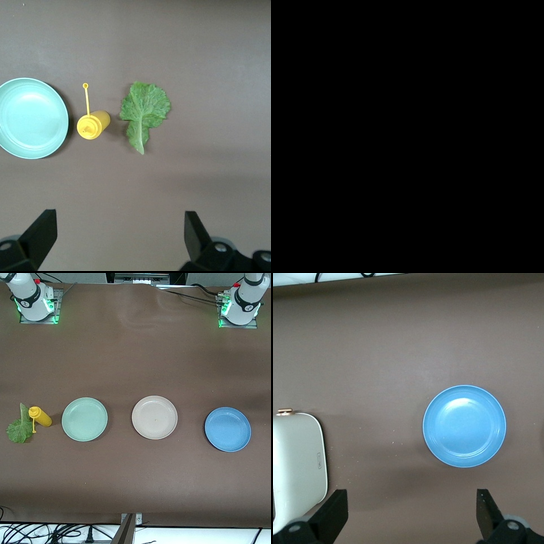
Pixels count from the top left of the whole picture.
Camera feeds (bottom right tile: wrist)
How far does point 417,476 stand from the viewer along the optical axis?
1.809ft

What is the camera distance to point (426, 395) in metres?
0.545

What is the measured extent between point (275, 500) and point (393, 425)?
0.910 feet

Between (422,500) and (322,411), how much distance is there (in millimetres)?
339

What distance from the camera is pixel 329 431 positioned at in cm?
57.2

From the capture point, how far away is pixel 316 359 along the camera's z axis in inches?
22.51

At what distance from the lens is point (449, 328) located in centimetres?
53.5

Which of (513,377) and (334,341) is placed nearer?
(513,377)

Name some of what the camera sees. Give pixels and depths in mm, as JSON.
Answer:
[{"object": "toaster", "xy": [301, 468], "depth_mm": 459}]

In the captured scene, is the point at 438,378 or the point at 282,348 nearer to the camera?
the point at 438,378

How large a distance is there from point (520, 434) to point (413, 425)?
0.881 feet

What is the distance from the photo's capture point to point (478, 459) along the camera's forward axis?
1.699 ft

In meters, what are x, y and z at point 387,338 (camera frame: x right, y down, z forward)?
(-0.052, -0.173, 0.552)

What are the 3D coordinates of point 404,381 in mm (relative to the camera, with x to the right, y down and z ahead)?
(-10, -67, 550)

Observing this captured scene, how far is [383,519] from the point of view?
56.4cm

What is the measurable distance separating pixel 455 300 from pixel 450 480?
44.9 cm

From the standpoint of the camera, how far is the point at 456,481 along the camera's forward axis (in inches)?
21.31
